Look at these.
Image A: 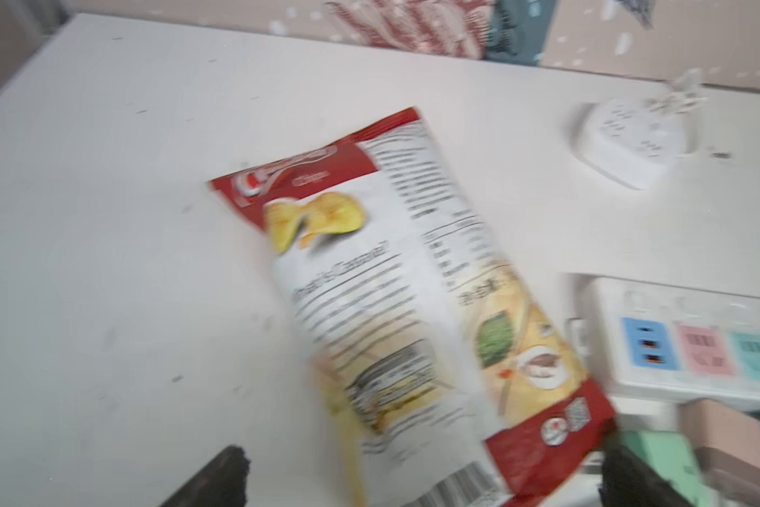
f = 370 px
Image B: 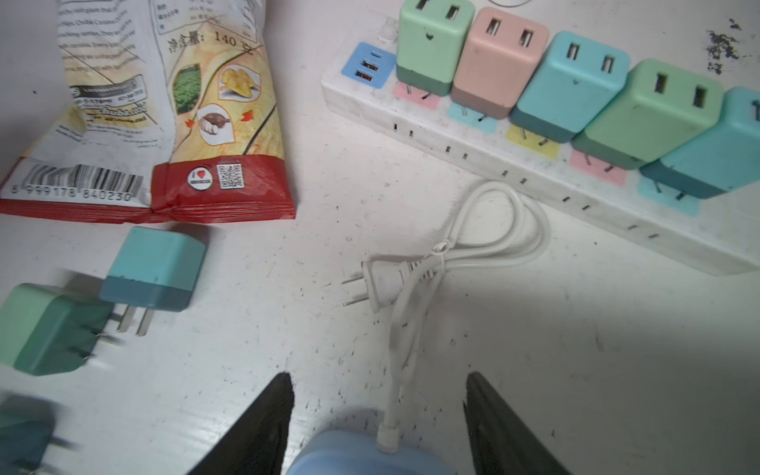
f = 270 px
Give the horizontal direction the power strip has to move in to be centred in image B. left
